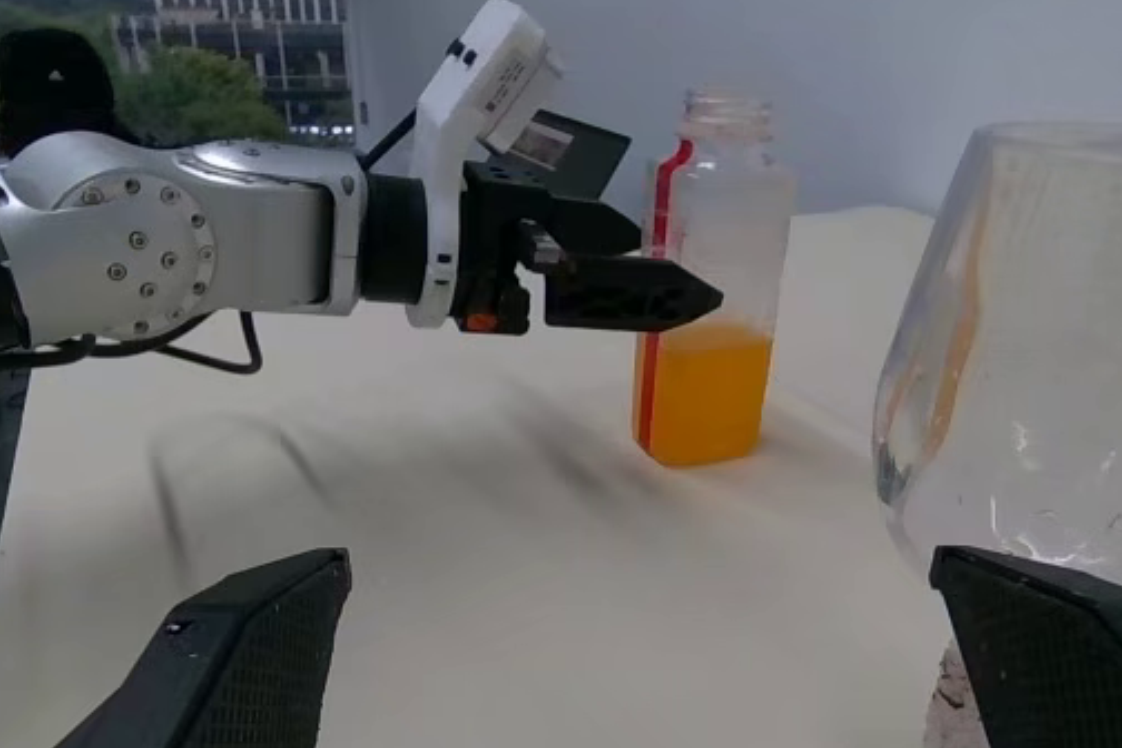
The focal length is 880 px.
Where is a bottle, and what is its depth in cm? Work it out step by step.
Location: (722, 197)
Edges: (681, 464), (736, 96)
Span in the image = √((736 − 681)² + (464 − 96)²) = 372 px
True span ≈ 15.9 cm
Depth = focal length × true span ÷ span in the image = 880 × 15.9 ÷ 372 = 37.6 cm
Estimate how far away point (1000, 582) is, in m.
0.09
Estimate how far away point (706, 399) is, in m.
0.40
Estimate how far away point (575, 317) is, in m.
0.36
